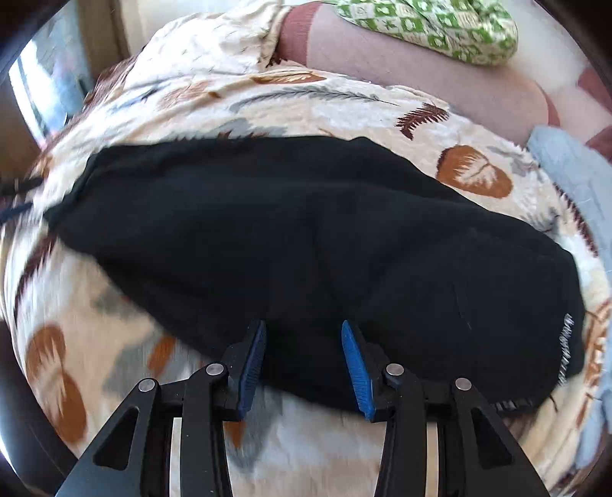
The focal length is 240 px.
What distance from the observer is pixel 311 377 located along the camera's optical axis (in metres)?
0.109

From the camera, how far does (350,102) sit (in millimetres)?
286

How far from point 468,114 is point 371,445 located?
612mm

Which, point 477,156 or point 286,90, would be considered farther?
point 286,90

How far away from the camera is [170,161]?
178 millimetres

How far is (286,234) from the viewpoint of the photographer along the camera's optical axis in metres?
0.137

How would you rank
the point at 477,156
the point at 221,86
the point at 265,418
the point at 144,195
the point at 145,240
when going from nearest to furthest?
the point at 265,418, the point at 145,240, the point at 144,195, the point at 477,156, the point at 221,86

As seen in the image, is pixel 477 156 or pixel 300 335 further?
pixel 477 156

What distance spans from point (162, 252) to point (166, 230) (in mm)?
15

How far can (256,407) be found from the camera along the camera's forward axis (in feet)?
0.343

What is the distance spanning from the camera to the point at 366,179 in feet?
0.565

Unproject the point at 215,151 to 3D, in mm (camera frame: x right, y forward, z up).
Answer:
(-79, 184, 101)

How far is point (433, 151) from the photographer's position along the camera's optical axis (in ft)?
0.771

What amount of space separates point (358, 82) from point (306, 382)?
1.668ft

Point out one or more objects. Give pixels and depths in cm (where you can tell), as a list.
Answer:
- black pants [306, 237]: 13.7 cm
- leaf-patterned blanket [344, 103]: 28.3 cm
- white label [565, 348]

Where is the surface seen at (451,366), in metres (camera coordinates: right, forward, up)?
(0.086, 0.106, -0.059)

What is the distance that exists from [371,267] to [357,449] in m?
0.103

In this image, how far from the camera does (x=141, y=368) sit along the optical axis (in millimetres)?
108
